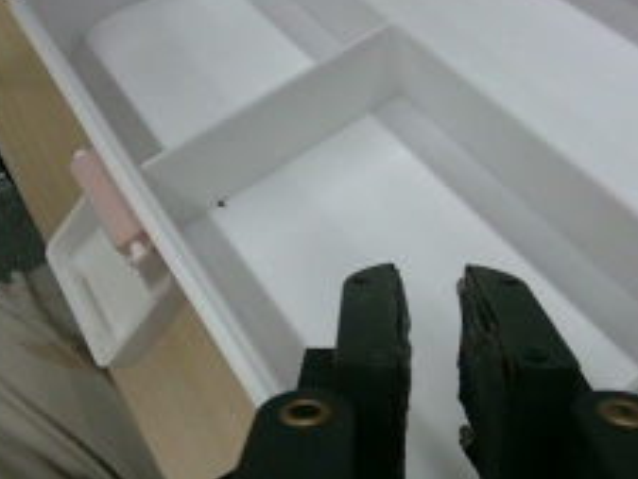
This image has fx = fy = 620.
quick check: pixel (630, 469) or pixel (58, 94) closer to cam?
Pixel (630, 469)
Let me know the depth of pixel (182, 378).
10.2 inches
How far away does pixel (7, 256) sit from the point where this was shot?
44.8 inches
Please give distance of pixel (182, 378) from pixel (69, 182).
5.5 inches
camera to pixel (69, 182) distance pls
13.4 inches
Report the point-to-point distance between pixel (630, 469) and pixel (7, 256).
48.3 inches
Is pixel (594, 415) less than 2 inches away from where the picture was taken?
Nope
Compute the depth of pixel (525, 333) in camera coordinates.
3.2 inches
